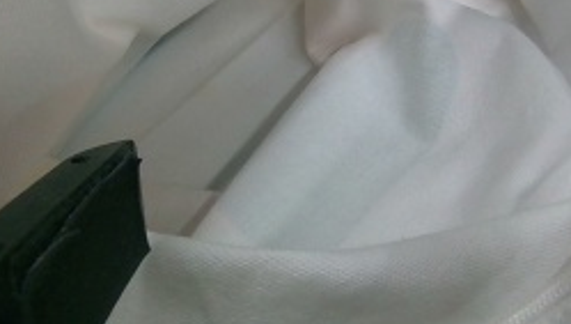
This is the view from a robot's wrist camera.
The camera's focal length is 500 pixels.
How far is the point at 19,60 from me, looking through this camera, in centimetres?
13.6 centimetres

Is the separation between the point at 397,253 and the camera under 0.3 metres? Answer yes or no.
yes

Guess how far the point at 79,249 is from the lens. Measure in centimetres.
7.4 centimetres

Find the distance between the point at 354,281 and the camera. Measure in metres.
0.107 metres

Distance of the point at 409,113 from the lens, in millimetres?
177 millimetres

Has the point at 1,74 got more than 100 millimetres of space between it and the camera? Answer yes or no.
yes

